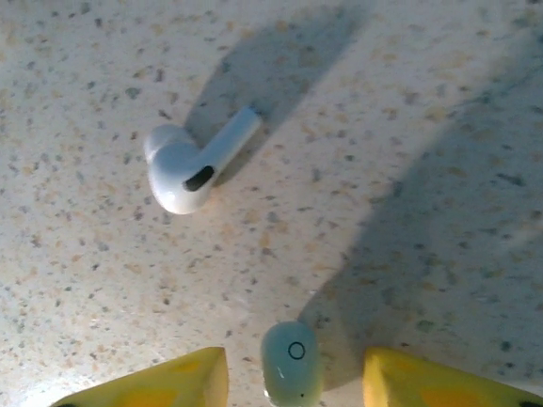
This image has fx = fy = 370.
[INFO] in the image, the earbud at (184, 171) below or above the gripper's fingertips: above
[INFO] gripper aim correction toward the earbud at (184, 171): 2.5cm left and 4.7cm up
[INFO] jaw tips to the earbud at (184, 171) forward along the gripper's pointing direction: 1.3cm
